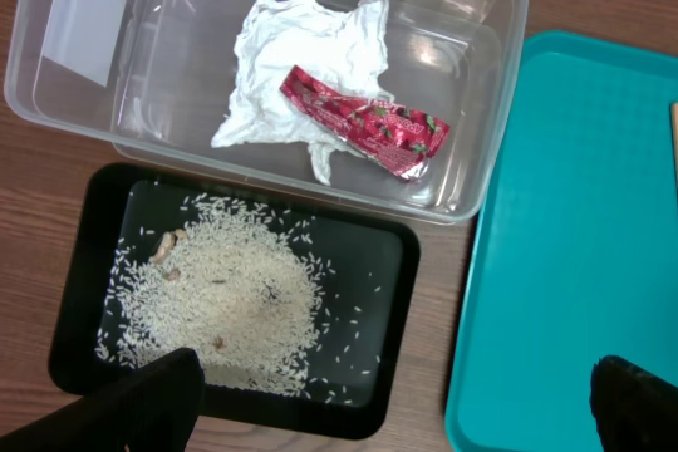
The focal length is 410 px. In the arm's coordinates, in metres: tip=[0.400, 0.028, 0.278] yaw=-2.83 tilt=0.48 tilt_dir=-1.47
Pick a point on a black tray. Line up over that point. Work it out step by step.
Black tray: at (371, 246)
Spot straight below the gripper: (365, 267)
Offset right in the picture ≈ 0.004 m
Offset up in the picture ≈ 0.020 m
Picture right, in the arm's axes = (cos(yaw), sin(yaw)) = (cos(-2.83), sin(-2.83)) = (-0.952, -0.307)
Picture up, in the arm's axes = (-sin(yaw), cos(yaw)) = (0.307, -0.952)
Move = offset right × picture right + offset up × picture up = 0.004 × (-0.952, -0.307) + 0.020 × (0.307, -0.952) = (0.002, -0.020) m
Target = tip + move = (0.400, 0.028) + (0.002, -0.020) = (0.402, 0.008) m
Distance to move = √(0.002² + (-0.020)²) = 0.02010 m
Lined up to begin with (within 0.02 m)? 0.02010 ≥ 0.02, so no
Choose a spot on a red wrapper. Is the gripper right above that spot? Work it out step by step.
Red wrapper: at (399, 136)
Spot straight below the gripper: (365, 267)
Offset right in the picture ≈ 0.025 m
Offset up in the picture ≈ 0.112 m
Picture right, in the arm's axes = (cos(yaw), sin(yaw)) = (cos(-2.83), sin(-2.83)) = (-0.952, -0.307)
Picture up, in the arm's axes = (-sin(yaw), cos(yaw)) = (0.307, -0.952)
Move = offset right × picture right + offset up × picture up = 0.025 × (-0.952, -0.307) + 0.112 × (0.307, -0.952) = (0.011, -0.114) m
Target = tip + move = (0.400, 0.028) + (0.011, -0.114) = (0.411, -0.086) m
Distance to move = √(0.011² + (-0.114)²) = 0.115 m
Lined up (within 0.02 m)? 0.115 ≥ 0.02, so no
